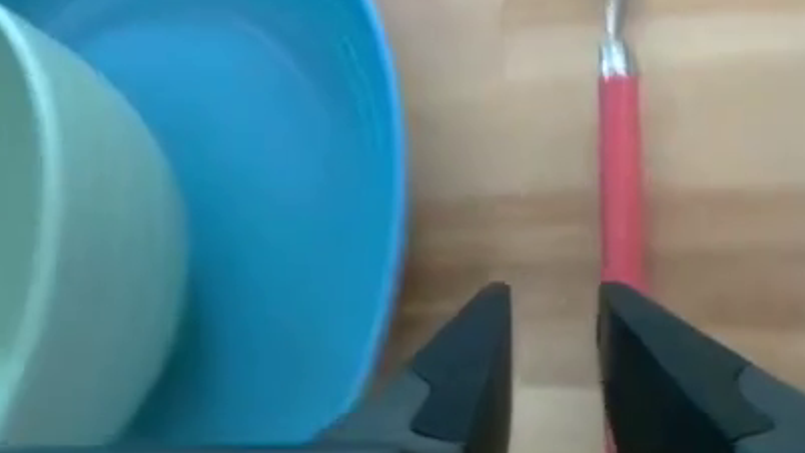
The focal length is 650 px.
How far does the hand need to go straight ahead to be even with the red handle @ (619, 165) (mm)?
Still 71 millimeters.
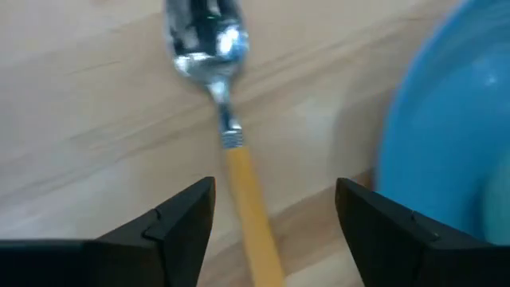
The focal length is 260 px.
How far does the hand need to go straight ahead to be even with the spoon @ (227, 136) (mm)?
Still 50 millimeters.
